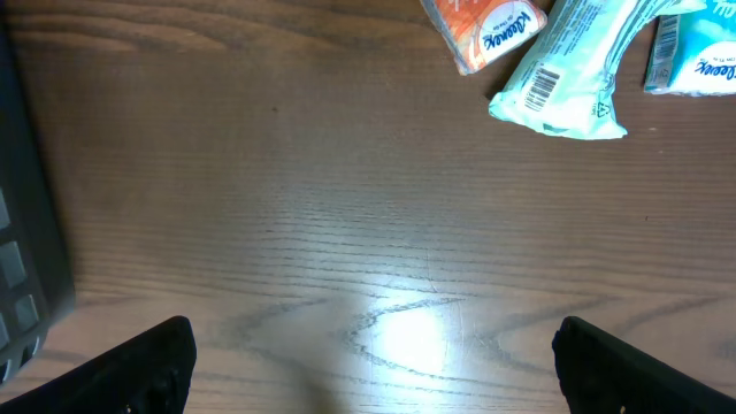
Estimate the left/right move needed to align the gripper with the barcode seen at column 545, row 78. (in centimeters) 10cm right
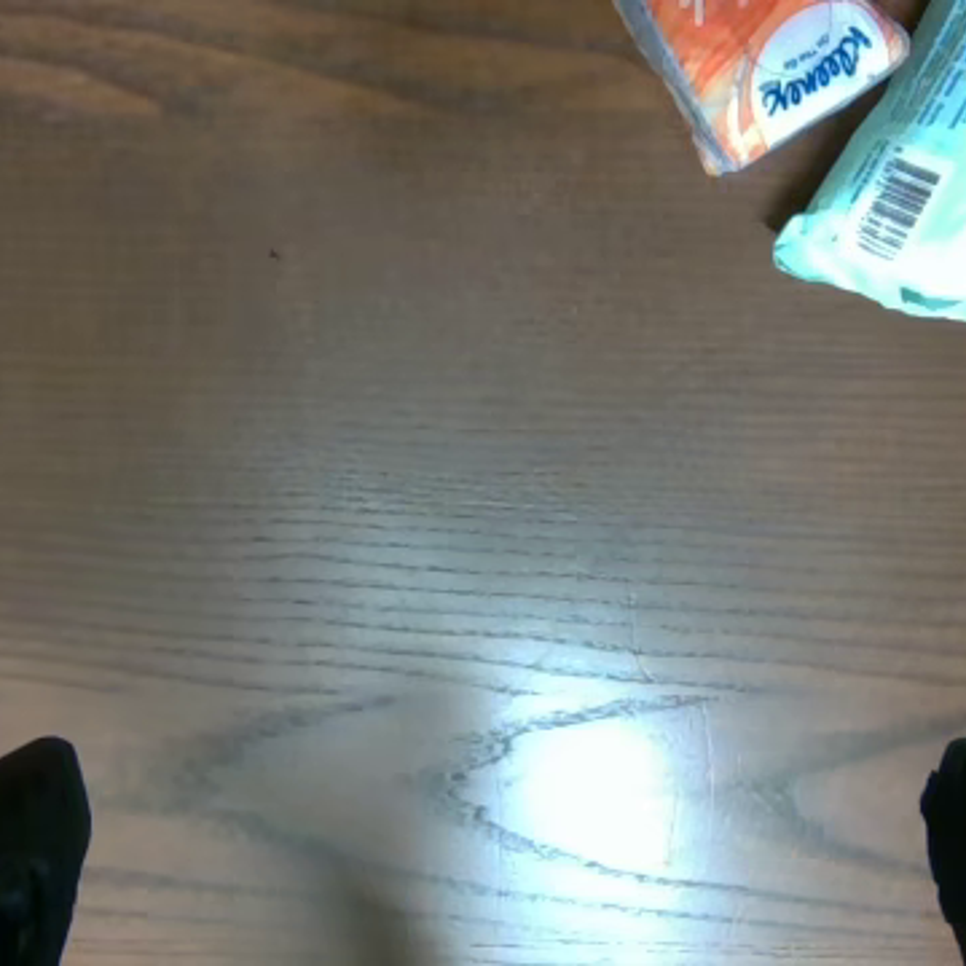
Estimate the left/right move needed to align the gripper with the barcode seen at column 905, row 178. (in centimeters) 10cm right
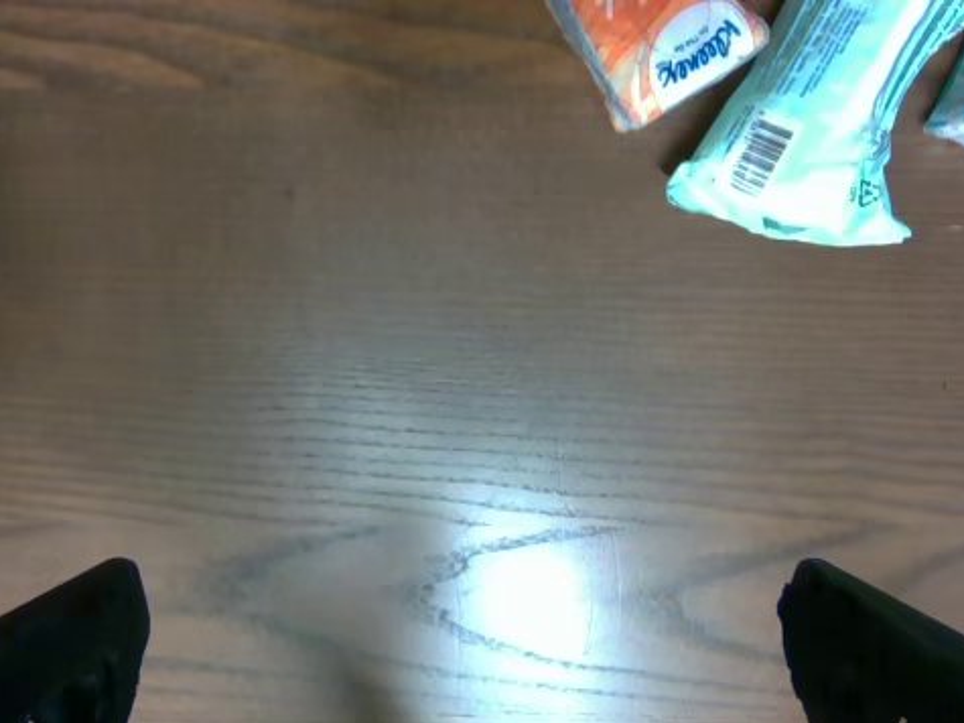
Estimate the left/right move needed to align the gripper with the orange packet seen at column 658, row 47. (in centimeters) 6cm right
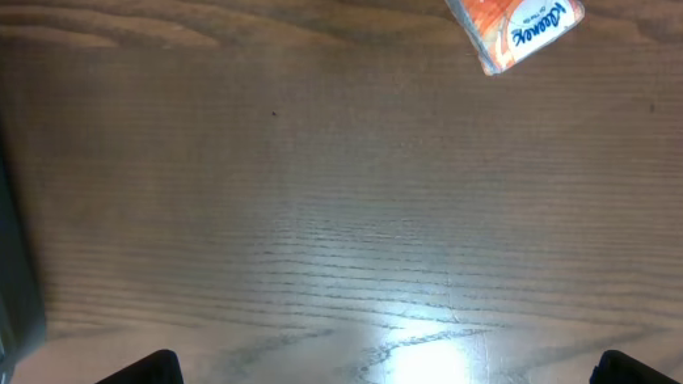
Estimate the left/right move needed to align the gripper with the snack bag seen at column 513, row 20. (in centimeters) 6cm right
